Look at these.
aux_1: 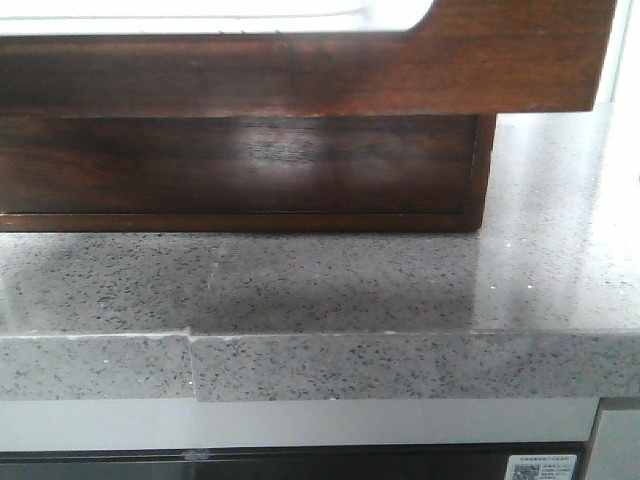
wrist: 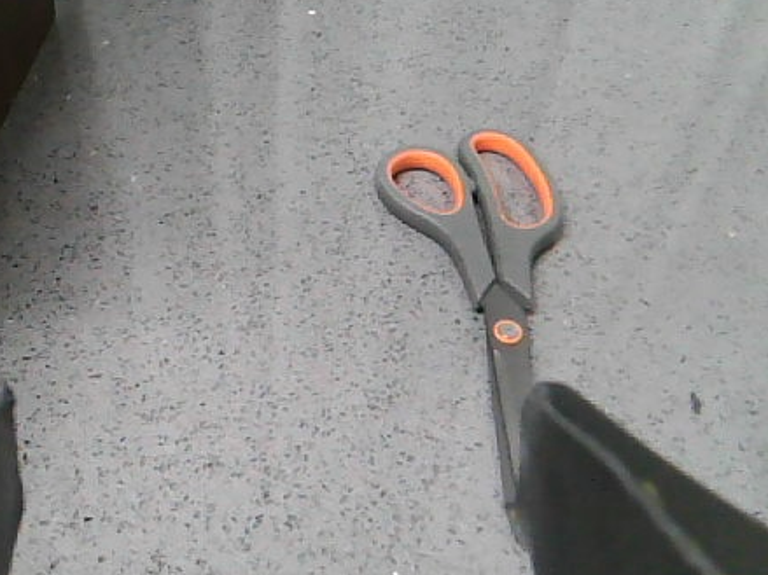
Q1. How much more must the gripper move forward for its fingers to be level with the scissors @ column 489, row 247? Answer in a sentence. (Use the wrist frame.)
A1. Projected onto the approach axis, the distance from the fingertips to the scissors @ column 489, row 247 comes to 23.0 cm.

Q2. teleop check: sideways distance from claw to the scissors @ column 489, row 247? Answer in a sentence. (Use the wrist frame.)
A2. To be in line with the scissors @ column 489, row 247, the fingertips should slide 9.2 cm right.

